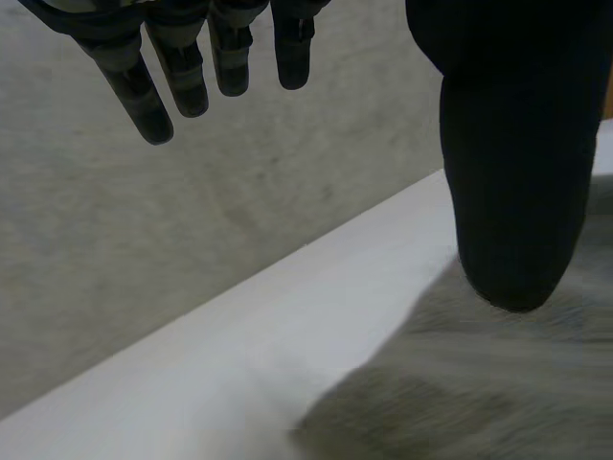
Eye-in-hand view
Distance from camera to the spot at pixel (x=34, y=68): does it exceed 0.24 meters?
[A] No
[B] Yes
[B]
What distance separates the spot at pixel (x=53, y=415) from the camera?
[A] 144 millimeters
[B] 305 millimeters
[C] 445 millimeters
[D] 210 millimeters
[C]
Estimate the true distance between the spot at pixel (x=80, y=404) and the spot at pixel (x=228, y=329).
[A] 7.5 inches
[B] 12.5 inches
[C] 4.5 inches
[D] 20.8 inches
[A]
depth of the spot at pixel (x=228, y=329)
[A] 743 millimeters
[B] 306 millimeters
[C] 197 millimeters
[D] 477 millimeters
[D]
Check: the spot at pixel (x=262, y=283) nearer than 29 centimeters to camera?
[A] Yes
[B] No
[B]
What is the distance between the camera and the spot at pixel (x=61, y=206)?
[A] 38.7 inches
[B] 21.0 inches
[B]
